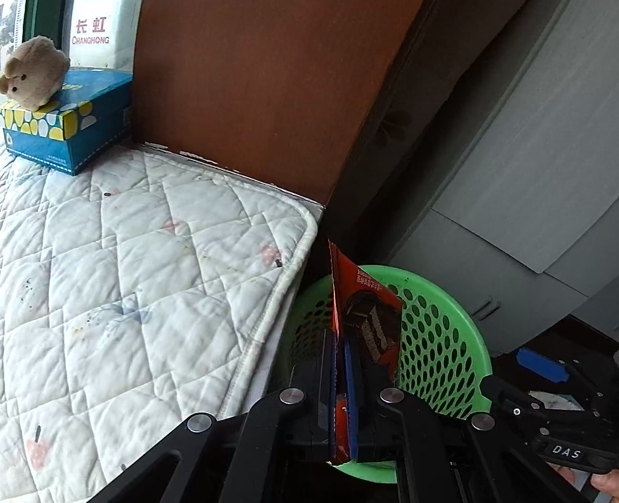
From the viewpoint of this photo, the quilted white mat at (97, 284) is 0.212 m away.
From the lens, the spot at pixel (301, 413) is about 0.071 m away.
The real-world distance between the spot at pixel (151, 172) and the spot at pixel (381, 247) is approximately 0.590 m.
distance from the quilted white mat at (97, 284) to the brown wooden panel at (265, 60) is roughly 0.262 m
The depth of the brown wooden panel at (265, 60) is 0.248 m.
